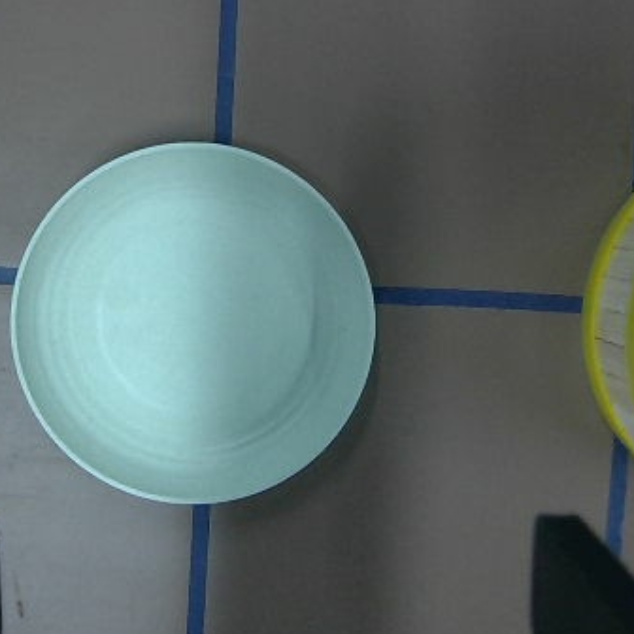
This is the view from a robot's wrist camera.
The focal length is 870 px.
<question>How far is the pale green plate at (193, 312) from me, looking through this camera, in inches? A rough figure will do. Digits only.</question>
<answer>20</answer>
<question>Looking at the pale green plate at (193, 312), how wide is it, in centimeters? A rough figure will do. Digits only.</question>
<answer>20</answer>
